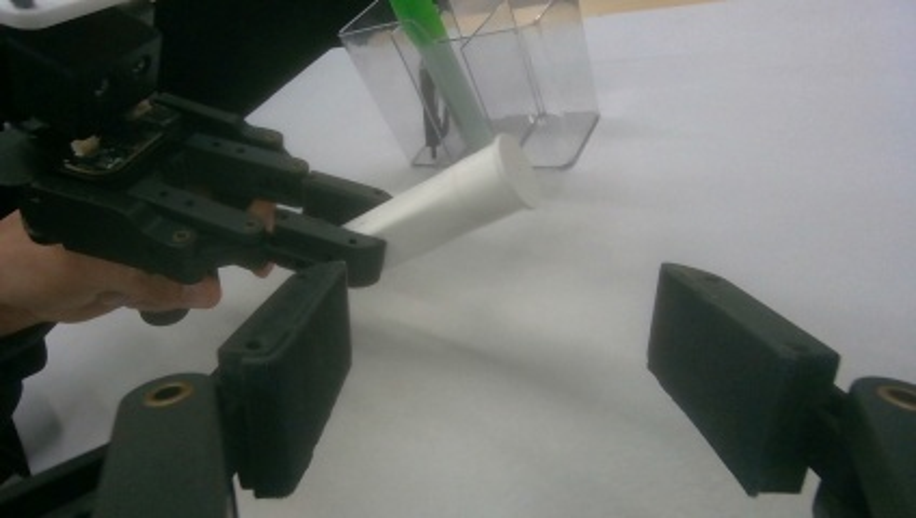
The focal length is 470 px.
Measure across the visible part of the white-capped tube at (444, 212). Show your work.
Physical size ≈ 5.9 cm
Opposite edges: (387, 245), (529, 164)
Apparent size = √((529 − 387)² + (245 − 164)²) = 163 px
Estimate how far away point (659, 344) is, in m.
0.094
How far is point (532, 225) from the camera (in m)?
0.253
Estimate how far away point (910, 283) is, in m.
0.161
